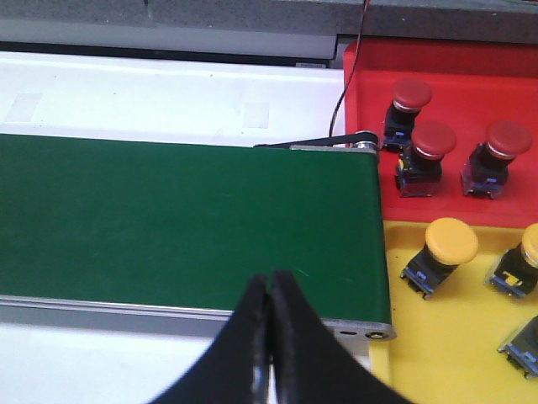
- Judging by the image, which way, down or up, should the yellow tray near (443, 359) go to reach the red tray near (484, 83)?
- Up.
- Compared with 2 cm, is the yellow button near (450, 240) wider? Answer yes or no.
- Yes.
- State which way the yellow button near (450, 240) must move sideways for it to be horizontally centred in the photo.
- Left.
- Is the red button near (412, 93) narrow enough to fit between fingers that open to 4.8 cm? Answer yes or no.
- Yes.
- Say whether the red button near (412, 93) appears up or down from the yellow button near (450, 240) in the image.
- Up.
- is the red tray near (484, 83) farther from the camera than the yellow tray near (443, 359) or closer? one word please
- Farther.
- How does the red tray near (484, 83) compare with the yellow button near (450, 240) in distance from the camera? Answer closer or farther.
- Farther.
